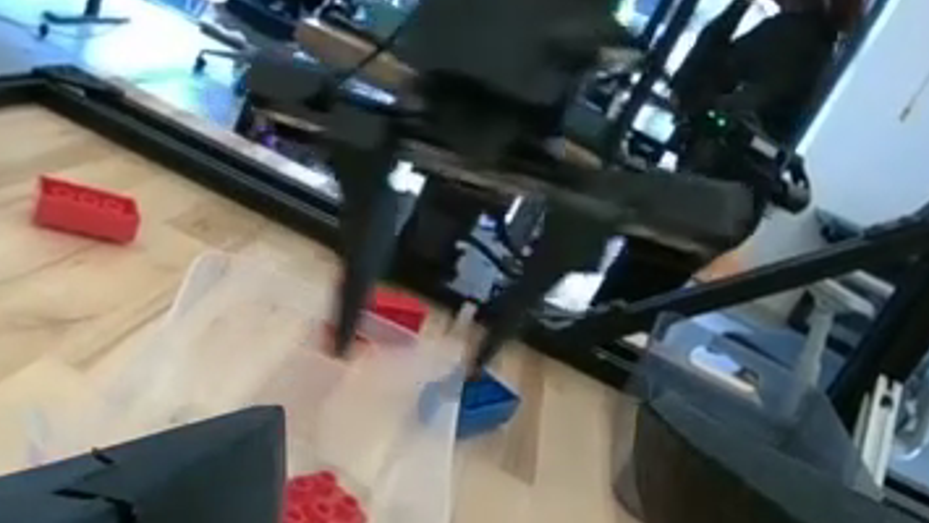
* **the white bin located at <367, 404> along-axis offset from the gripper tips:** 14.1 in.
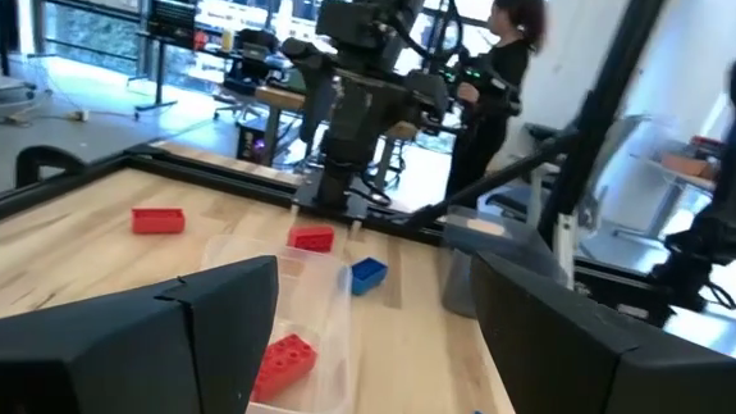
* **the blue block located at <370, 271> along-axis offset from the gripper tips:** 14.8 in.
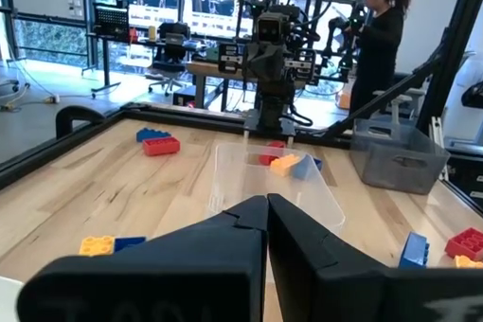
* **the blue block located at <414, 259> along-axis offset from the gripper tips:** 7.7 in.
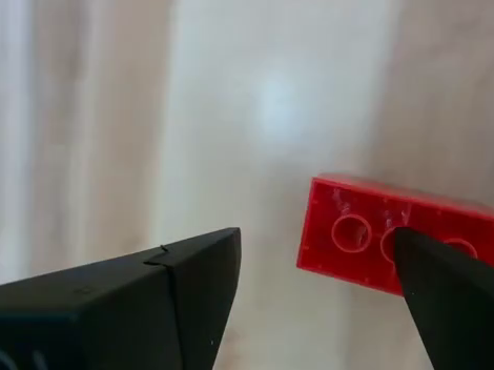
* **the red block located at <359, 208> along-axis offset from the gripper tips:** 0.4 in.
